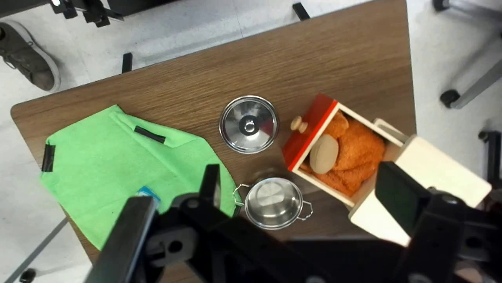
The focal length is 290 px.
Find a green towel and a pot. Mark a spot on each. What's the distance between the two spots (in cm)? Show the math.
Green towel: pixel (98, 165), depth: about 47.0 cm
Pot: pixel (273, 202), depth: about 51.6 cm
Gap across the image: about 29.7 cm
Depth gap = 51.6 - 47.0 = 4.6 cm
Straight-line distance = sqrt(gap across the image^2 + depth gap^2) = sqrt(29.7^2 + 4.6^2) = 30.1 cm
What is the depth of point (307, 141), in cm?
39.4
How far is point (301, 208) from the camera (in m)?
0.510
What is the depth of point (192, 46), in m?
1.146
